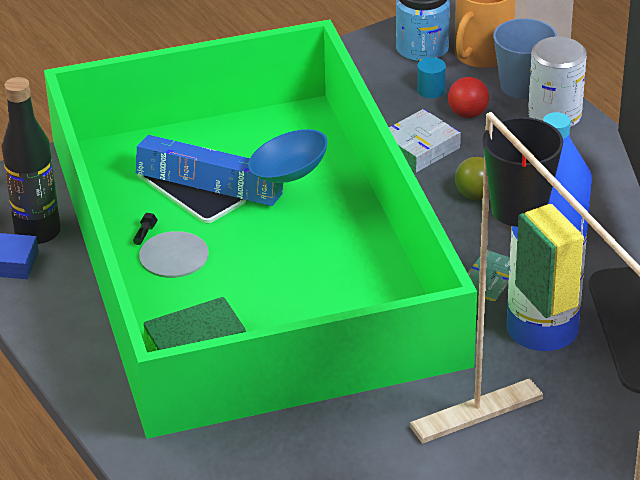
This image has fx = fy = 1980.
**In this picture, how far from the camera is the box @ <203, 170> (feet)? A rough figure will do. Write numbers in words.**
Nine feet.

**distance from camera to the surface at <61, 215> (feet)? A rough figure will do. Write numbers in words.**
Nine feet.

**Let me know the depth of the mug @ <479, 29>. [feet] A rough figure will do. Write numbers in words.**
Nine feet.

